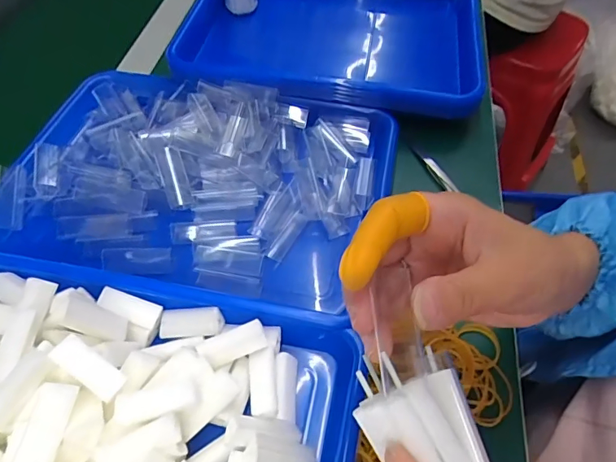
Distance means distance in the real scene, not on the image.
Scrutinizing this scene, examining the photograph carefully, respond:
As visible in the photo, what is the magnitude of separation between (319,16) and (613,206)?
0.461m

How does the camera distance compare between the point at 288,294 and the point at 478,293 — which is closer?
the point at 478,293

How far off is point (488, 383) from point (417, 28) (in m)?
0.447

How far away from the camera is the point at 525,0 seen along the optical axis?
0.969 m

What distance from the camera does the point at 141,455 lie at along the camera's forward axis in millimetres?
259

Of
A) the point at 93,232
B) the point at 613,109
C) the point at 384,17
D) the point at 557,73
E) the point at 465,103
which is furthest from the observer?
the point at 613,109

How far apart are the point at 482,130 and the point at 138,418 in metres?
0.407

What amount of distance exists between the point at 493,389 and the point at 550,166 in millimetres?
1403

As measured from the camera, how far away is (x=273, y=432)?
27.8cm

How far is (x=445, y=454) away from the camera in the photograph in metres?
0.180

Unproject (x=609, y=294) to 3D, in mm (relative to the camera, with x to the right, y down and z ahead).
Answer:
(184, 39, 272)

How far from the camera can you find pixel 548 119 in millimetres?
1141

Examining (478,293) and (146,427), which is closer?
(478,293)

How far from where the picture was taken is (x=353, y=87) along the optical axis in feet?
1.502

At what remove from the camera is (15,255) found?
360mm

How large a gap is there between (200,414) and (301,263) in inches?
5.68

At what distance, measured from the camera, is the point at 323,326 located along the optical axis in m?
0.325

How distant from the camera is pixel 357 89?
0.459 m

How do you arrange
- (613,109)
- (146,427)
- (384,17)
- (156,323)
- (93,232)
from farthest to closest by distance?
(613,109) → (384,17) → (93,232) → (156,323) → (146,427)

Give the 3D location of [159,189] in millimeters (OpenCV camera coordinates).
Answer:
(-131, -37, 406)

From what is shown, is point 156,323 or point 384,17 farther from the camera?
point 384,17

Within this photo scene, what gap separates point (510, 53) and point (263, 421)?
1.071 m

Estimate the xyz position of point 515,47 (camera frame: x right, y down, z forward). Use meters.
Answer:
(0.489, -0.432, 1.054)
